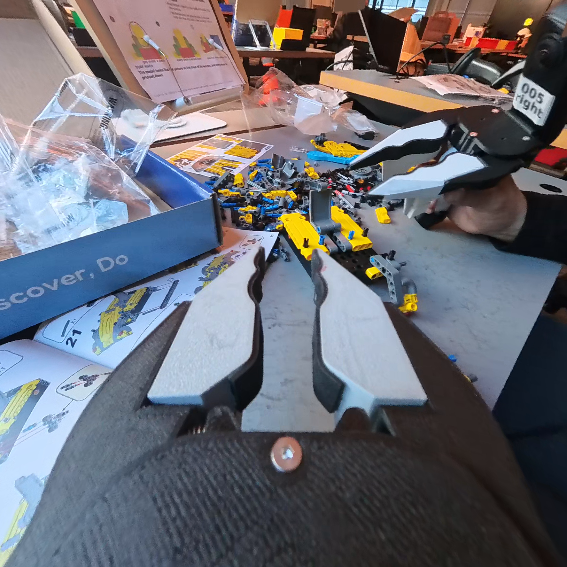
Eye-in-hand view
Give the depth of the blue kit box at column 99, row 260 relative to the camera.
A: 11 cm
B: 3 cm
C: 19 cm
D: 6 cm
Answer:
C: 19 cm
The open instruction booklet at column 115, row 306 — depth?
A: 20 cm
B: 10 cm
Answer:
A: 20 cm
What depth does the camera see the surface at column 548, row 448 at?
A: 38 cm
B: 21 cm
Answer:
B: 21 cm
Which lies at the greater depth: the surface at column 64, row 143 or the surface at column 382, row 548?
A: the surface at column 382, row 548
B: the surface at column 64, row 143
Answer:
B: the surface at column 64, row 143
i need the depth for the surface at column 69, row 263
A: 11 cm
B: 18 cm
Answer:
B: 18 cm
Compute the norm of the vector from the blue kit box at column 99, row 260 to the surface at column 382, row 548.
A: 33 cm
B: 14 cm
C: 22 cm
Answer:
C: 22 cm
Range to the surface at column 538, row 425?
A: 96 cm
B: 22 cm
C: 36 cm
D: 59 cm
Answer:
B: 22 cm
